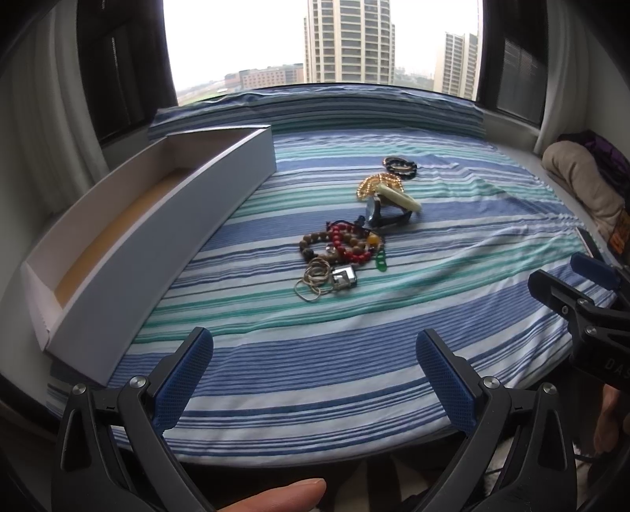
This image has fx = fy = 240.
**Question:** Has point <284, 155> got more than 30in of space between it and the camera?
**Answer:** no

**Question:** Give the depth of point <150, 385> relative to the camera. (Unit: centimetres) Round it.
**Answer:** It's roughly 6cm from the lens.

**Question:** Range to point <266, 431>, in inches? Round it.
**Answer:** 7in from the camera.

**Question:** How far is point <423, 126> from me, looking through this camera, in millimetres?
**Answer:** Maybe 678mm.

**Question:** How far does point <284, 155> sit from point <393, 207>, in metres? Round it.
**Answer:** approx 0.30m

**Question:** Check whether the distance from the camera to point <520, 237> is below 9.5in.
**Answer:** no

